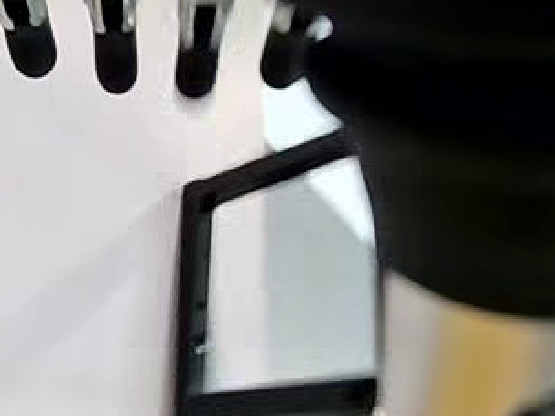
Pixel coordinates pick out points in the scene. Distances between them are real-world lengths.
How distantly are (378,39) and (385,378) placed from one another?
0.06 metres

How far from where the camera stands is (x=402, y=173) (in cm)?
6.5

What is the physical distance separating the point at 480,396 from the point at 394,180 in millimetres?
38

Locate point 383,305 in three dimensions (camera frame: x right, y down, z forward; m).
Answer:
(0.015, 0.014, 0.085)

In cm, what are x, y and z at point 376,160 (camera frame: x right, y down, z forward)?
(1.1, -0.6, 6.8)

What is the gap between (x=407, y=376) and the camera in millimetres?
90

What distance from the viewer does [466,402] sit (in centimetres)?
8.8

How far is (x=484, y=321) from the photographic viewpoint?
7.5 centimetres

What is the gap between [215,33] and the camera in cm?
17.8

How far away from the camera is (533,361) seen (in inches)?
3.20

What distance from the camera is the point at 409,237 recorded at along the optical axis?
71 millimetres

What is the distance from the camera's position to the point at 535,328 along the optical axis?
0.08m

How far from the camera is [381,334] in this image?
92mm

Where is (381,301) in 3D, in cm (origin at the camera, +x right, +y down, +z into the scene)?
(1.4, 1.3, 8.5)
